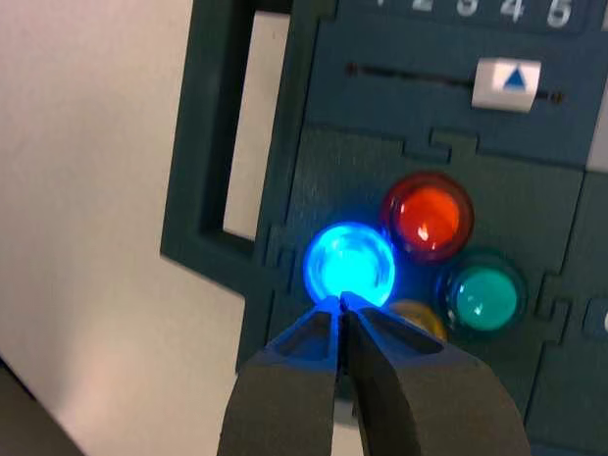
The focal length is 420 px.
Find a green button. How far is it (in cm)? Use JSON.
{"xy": [487, 293], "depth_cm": 13.8}
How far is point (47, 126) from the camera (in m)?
0.252
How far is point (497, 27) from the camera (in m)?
0.138
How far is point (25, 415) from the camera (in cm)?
45.5
